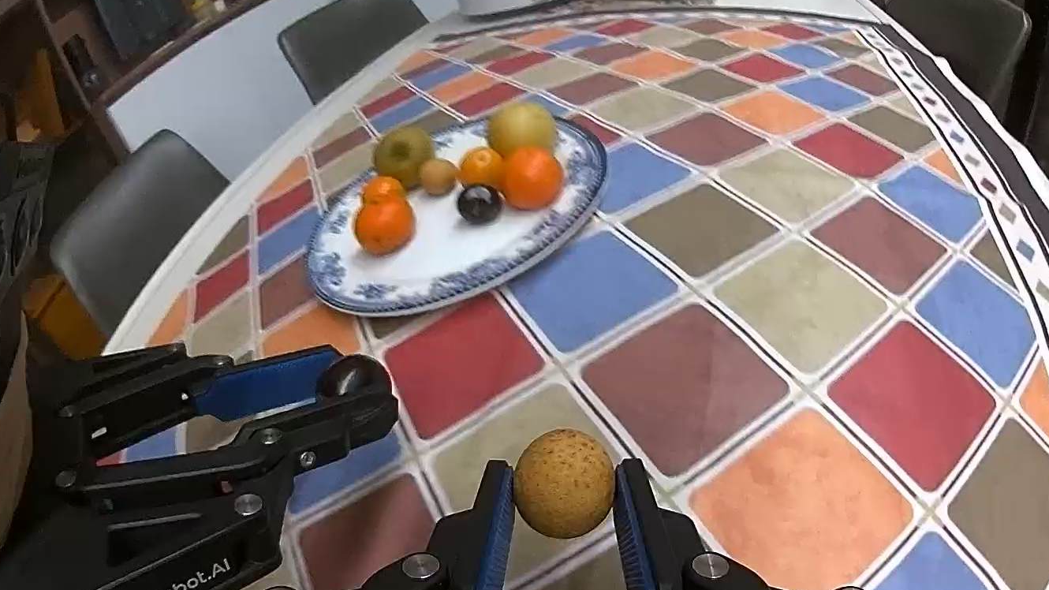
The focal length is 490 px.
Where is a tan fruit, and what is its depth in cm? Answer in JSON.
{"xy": [562, 478], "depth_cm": 10.9}
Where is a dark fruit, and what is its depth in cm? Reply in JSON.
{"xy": [479, 204], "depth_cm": 28.6}
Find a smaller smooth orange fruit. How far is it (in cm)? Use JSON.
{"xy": [382, 225], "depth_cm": 28.3}
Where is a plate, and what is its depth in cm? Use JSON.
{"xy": [453, 261], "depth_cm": 27.9}
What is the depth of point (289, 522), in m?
0.195
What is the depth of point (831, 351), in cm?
19.6
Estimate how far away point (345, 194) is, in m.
0.354
